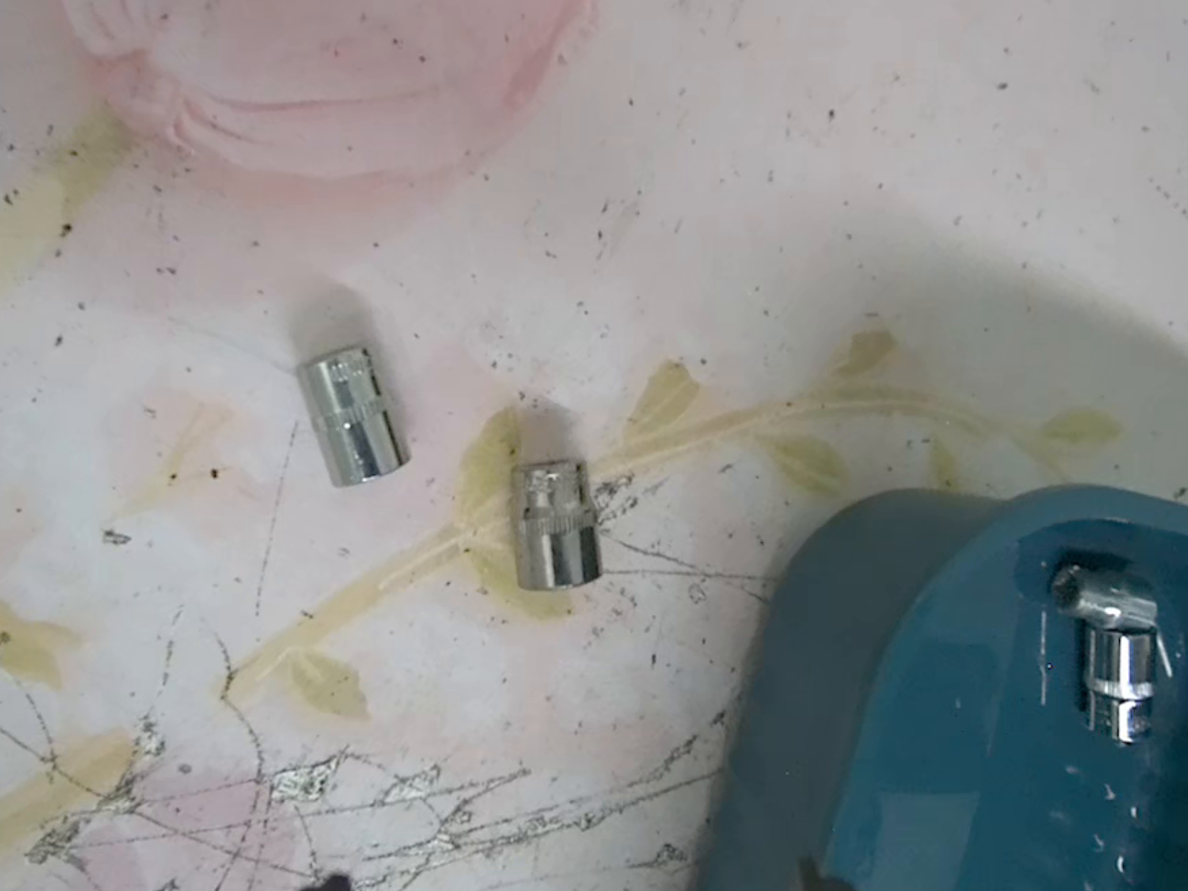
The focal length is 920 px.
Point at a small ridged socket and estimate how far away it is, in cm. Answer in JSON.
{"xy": [341, 389], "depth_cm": 18.9}
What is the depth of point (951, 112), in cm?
24.1
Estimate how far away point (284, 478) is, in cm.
20.2
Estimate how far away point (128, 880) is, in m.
0.201
